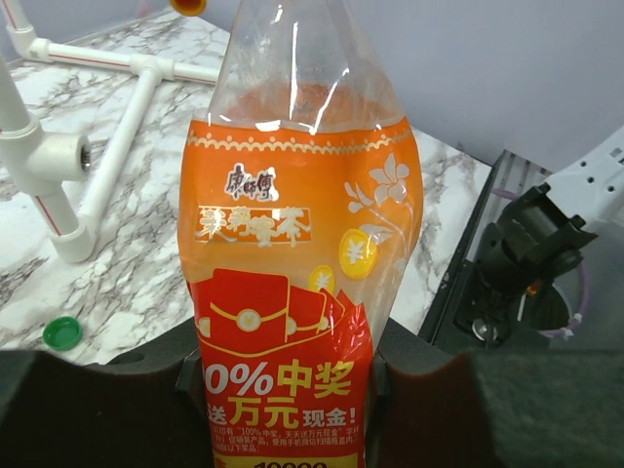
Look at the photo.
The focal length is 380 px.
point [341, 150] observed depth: 8.2 centimetres.
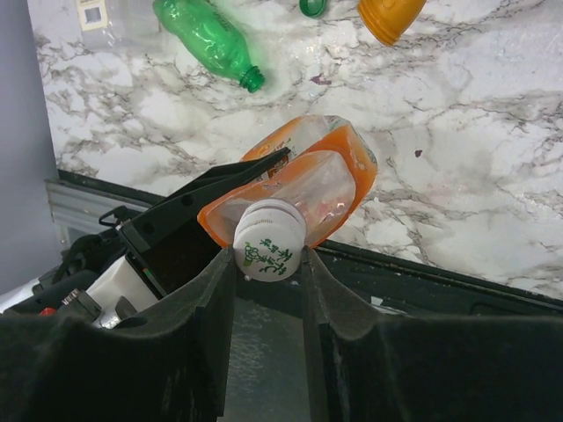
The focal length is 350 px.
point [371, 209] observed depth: 45.2 centimetres.
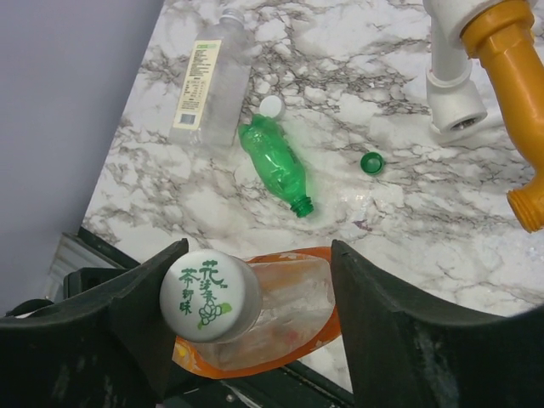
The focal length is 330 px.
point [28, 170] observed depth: 58.8 centimetres.
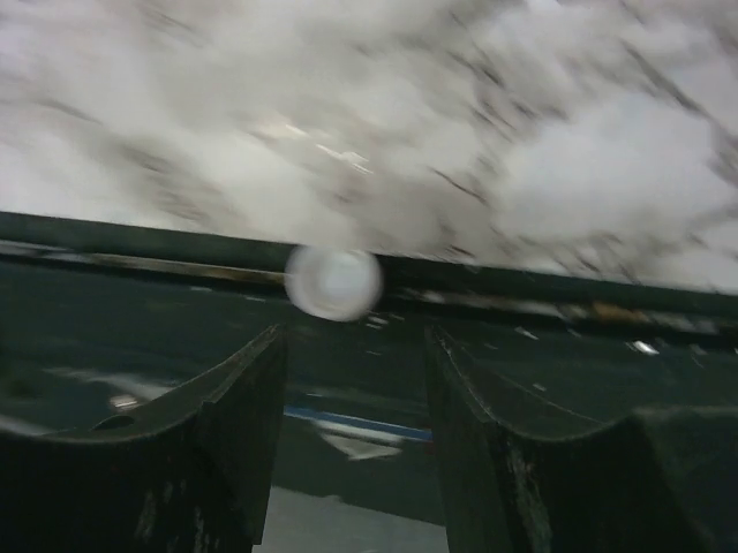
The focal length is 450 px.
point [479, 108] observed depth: 11.7 centimetres.
